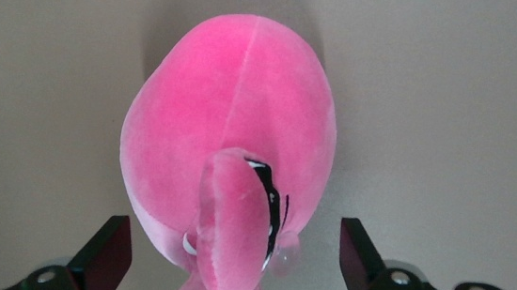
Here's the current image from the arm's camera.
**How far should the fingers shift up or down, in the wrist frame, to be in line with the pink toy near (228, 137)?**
Up 42 millimeters

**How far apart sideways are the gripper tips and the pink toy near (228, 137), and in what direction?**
Left 5 millimeters

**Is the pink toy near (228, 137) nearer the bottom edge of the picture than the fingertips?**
No

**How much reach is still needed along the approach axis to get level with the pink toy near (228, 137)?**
About 29 millimeters

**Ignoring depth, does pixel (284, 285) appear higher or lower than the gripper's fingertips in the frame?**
Lower

